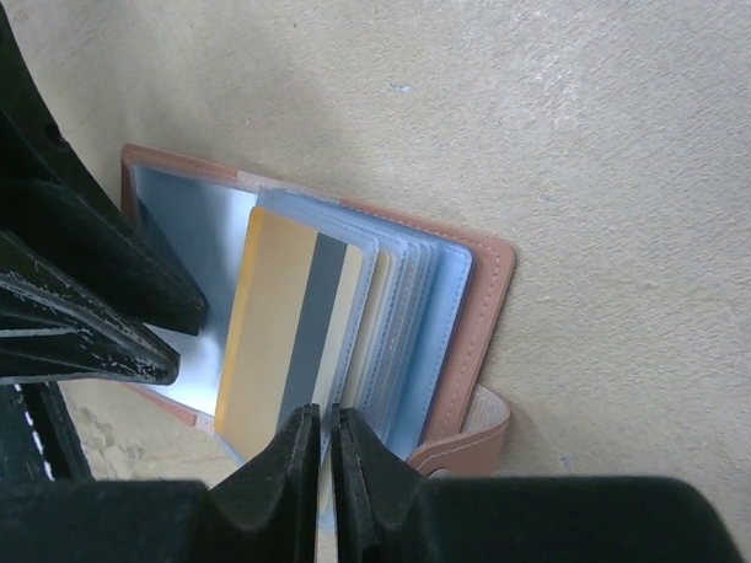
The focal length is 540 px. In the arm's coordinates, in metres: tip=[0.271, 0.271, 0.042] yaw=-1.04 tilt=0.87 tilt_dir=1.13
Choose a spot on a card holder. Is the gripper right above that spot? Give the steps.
Card holder: at (495, 307)
Where the gripper would land: (381, 406)
Offset right in the picture ≈ 0.038 m
Offset up in the picture ≈ 0.033 m
Picture right, in the arm's axes = (cos(yaw), sin(yaw)) = (cos(-1.04), sin(-1.04)) = (0.506, -0.862)
Picture up, in the arm's axes = (-sin(yaw), cos(yaw)) = (0.862, 0.506)
Move = offset right × picture right + offset up × picture up = 0.038 × (0.506, -0.862) + 0.033 × (0.862, 0.506) = (0.048, -0.016) m
Target = tip + move = (0.271, 0.271) + (0.048, -0.016) = (0.319, 0.255) m
Length of the move = √(0.048² + (-0.016)²) = 0.051 m
Lined up (within 0.02 m)? 0.051 ≥ 0.02, so no
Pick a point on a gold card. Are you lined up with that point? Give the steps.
Gold card: at (277, 320)
Where the gripper would land: (381, 406)
Offset right in the picture ≈ -0.029 m
Offset up in the picture ≈ 0.028 m
Picture right, in the arm's axes = (cos(yaw), sin(yaw)) = (cos(-1.04), sin(-1.04)) = (0.506, -0.862)
Picture up, in the arm's axes = (-sin(yaw), cos(yaw)) = (0.862, 0.506)
Move = offset right × picture right + offset up × picture up = -0.029 × (0.506, -0.862) + 0.028 × (0.862, 0.506) = (0.009, 0.039) m
Target = tip + move = (0.271, 0.271) + (0.009, 0.039) = (0.280, 0.310) m
Length of the move = √(0.009² + 0.039²) = 0.040 m
Lined up (within 0.02 m)? 0.040 ≥ 0.02, so no
